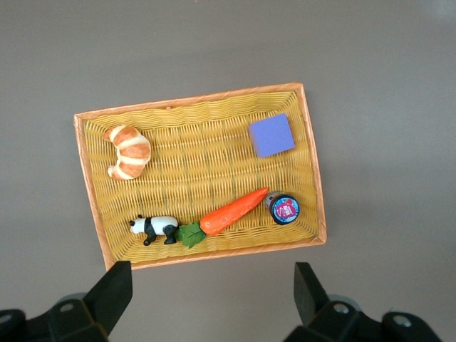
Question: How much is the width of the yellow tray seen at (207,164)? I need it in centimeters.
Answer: about 27.6 centimeters

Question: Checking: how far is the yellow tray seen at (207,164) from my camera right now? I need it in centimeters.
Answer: about 53.2 centimeters

